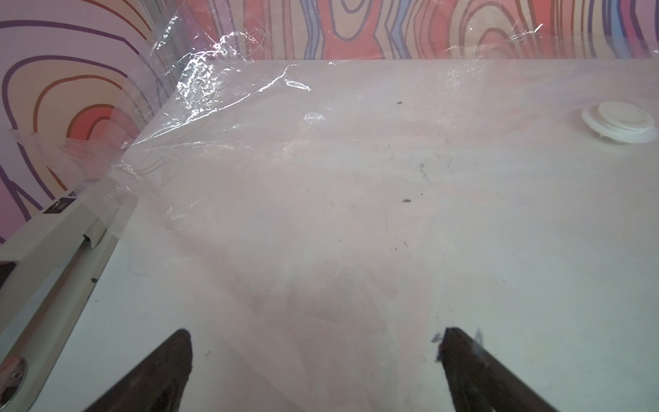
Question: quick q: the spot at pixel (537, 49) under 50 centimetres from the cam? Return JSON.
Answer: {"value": true}

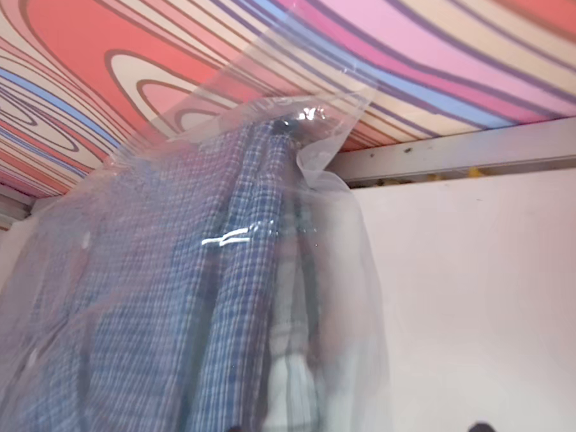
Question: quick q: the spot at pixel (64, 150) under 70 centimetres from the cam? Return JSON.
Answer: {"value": true}

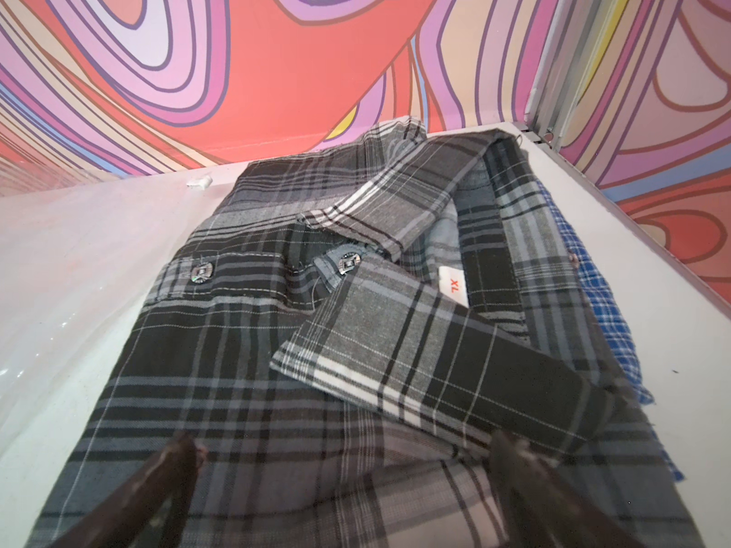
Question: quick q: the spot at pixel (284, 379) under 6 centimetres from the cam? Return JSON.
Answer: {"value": false}

